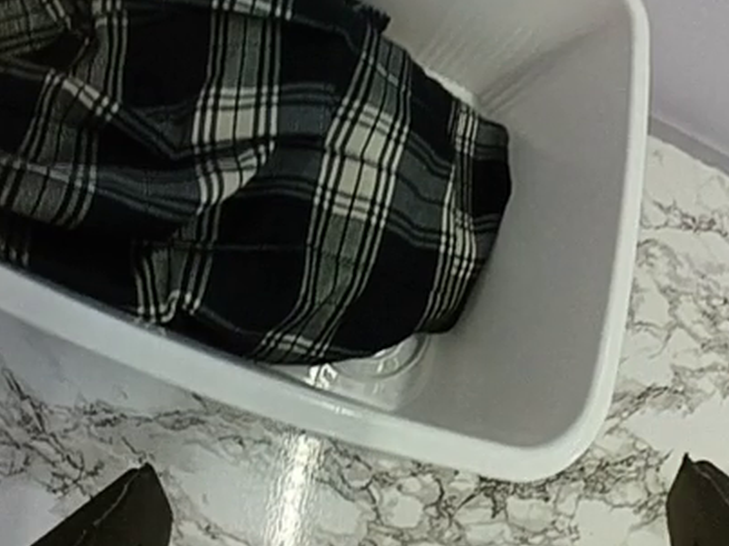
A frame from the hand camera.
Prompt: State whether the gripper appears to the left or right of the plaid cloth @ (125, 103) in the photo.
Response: right

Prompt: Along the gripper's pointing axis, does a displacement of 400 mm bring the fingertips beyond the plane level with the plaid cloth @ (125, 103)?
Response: yes

